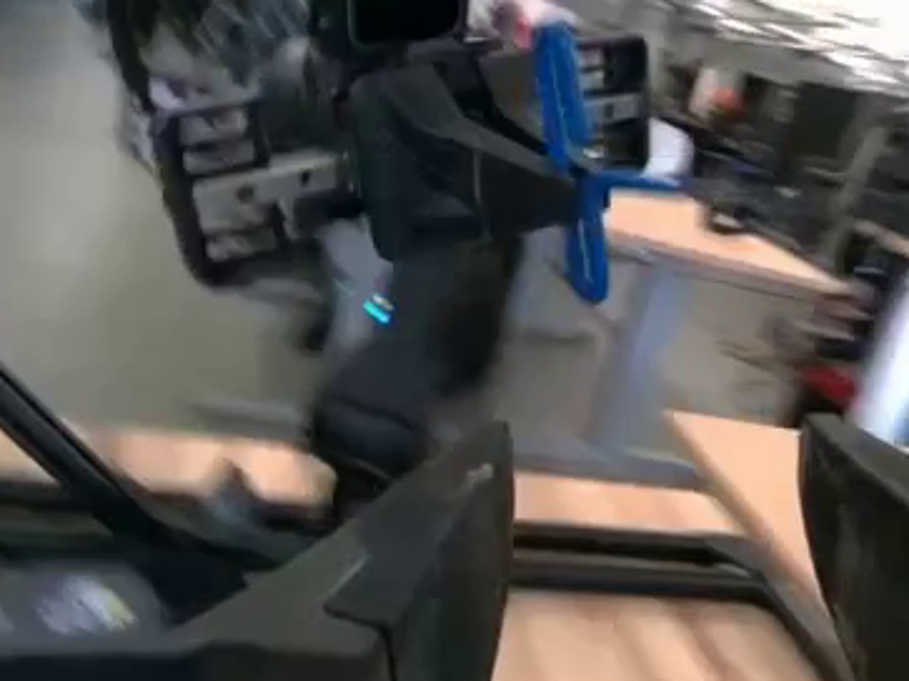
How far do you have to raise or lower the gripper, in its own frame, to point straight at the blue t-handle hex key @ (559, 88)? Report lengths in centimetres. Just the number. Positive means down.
-3.6
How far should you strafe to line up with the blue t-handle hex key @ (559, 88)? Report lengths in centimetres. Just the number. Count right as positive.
-1.4
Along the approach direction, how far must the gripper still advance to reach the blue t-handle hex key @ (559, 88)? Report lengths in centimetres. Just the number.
15.2
